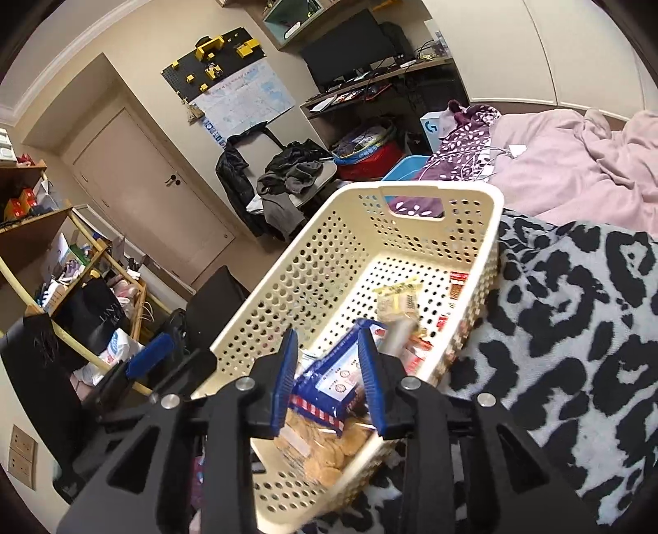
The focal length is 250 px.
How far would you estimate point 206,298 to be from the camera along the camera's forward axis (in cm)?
104.4

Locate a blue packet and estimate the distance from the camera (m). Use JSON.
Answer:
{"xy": [333, 374], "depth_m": 0.174}

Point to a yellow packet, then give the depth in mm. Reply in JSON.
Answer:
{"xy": [397, 300], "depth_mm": 243}

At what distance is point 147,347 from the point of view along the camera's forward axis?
0.184 metres

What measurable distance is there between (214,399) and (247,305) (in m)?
0.187

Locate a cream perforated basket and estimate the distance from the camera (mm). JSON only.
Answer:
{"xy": [288, 279], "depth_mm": 268}

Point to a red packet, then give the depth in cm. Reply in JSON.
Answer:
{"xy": [457, 284], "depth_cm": 24.2}

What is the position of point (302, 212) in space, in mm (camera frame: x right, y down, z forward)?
(-143, -327, 1397)

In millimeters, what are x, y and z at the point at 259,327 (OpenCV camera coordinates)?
(-73, 59, 257)

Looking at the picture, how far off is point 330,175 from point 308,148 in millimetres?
259

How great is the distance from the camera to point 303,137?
1991mm

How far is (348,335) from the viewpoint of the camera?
0.216 m

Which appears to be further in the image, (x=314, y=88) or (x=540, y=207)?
(x=314, y=88)

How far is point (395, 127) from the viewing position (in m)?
1.490

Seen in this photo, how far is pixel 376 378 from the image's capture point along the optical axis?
3.24 inches

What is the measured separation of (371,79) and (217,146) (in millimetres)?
1225

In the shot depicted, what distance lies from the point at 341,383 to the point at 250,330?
126 millimetres

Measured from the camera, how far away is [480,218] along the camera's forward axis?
0.596 feet

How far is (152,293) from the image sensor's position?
45.82 inches

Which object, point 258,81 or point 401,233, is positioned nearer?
point 401,233

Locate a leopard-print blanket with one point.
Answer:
(576, 329)

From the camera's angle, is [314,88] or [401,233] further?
[314,88]
